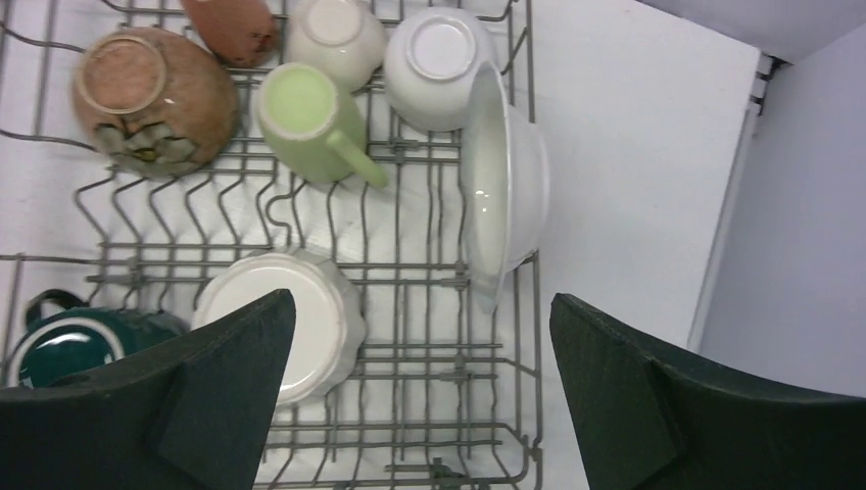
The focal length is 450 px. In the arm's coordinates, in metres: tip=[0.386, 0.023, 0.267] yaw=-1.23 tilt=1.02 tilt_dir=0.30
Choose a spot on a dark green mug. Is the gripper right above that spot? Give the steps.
Dark green mug: pixel (61, 342)
Going straight down, the gripper lands at: (404, 305)
Gap right in the picture ≈ -0.228 m
Gap up in the picture ≈ -0.026 m
Picture right, in the arm's axes = (cos(yaw), sin(yaw)) = (cos(-1.23), sin(-1.23)) = (0.334, -0.942)
Picture up, in the arm's axes = (-sin(yaw), cos(yaw)) = (0.942, 0.334)
Move = gap right × picture right + gap up × picture up = -0.228 × (0.334, -0.942) + (-0.026) × (0.942, 0.334) = (-0.101, 0.206) m
Goal = tip + move = (0.386, 0.023) + (-0.101, 0.206) = (0.285, 0.229) m
Length of the move = √((-0.101)² + 0.206²) = 0.229 m
Lined up (within 0.02 m)? 0.229 ≥ 0.02, so no
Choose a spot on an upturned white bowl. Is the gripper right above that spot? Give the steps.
Upturned white bowl: pixel (315, 329)
Going straight down, the gripper lands at: (404, 305)
Gap right in the picture ≈ -0.070 m
Gap up in the picture ≈ -0.019 m
Picture right, in the arm's axes = (cos(yaw), sin(yaw)) = (cos(-1.23), sin(-1.23)) = (0.334, -0.942)
Picture up, in the arm's axes = (-sin(yaw), cos(yaw)) = (0.942, 0.334)
Move = gap right × picture right + gap up × picture up = -0.070 × (0.334, -0.942) + (-0.019) × (0.942, 0.334) = (-0.041, 0.060) m
Goal = tip + move = (0.386, 0.023) + (-0.041, 0.060) = (0.345, 0.083) m
Length of the move = √((-0.041)² + 0.060²) = 0.073 m
Lined up (within 0.02 m)? 0.073 ≥ 0.02, so no
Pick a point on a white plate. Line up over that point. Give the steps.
White plate: pixel (506, 179)
Going straight down, the gripper lands at: (404, 305)
Gap right in the picture ≈ 0.054 m
Gap up in the picture ≈ 0.071 m
Picture right, in the arm's axes = (cos(yaw), sin(yaw)) = (cos(-1.23), sin(-1.23)) = (0.334, -0.942)
Picture up, in the arm's axes = (-sin(yaw), cos(yaw)) = (0.942, 0.334)
Move = gap right × picture right + gap up × picture up = 0.054 × (0.334, -0.942) + 0.071 × (0.942, 0.334) = (0.085, -0.027) m
Goal = tip + move = (0.386, 0.023) + (0.085, -0.027) = (0.471, -0.004) m
Length of the move = √(0.085² + (-0.027)²) = 0.089 m
Lined up before the move (within 0.02 m)? 0.089 ≥ 0.02, so no
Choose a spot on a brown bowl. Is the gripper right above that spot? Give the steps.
Brown bowl: pixel (143, 97)
Going straight down, the gripper lands at: (404, 305)
Gap right in the picture ≈ -0.206 m
Gap up in the picture ≈ 0.158 m
Picture right, in the arm's axes = (cos(yaw), sin(yaw)) = (cos(-1.23), sin(-1.23)) = (0.334, -0.942)
Picture up, in the arm's axes = (-sin(yaw), cos(yaw)) = (0.942, 0.334)
Move = gap right × picture right + gap up × picture up = -0.206 × (0.334, -0.942) + 0.158 × (0.942, 0.334) = (0.080, 0.247) m
Goal = tip + move = (0.386, 0.023) + (0.080, 0.247) = (0.466, 0.270) m
Length of the move = √(0.080² + 0.247²) = 0.260 m
Lined up (within 0.02 m)? 0.260 ≥ 0.02, so no
